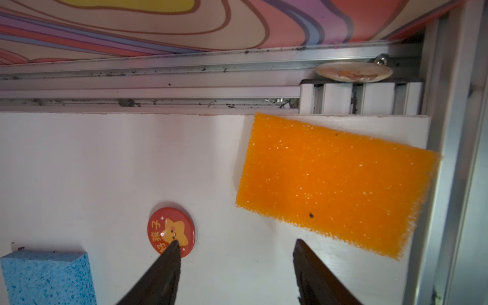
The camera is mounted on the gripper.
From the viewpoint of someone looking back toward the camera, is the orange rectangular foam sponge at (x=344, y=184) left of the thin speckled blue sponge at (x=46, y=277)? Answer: yes
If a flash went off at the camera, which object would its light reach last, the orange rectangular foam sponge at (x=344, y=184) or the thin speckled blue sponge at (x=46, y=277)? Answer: the thin speckled blue sponge
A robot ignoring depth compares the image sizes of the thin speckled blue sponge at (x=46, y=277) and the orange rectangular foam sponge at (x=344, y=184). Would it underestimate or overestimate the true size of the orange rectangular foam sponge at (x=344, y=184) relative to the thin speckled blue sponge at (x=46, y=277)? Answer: overestimate
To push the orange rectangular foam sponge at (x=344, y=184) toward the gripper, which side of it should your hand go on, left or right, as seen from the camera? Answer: right
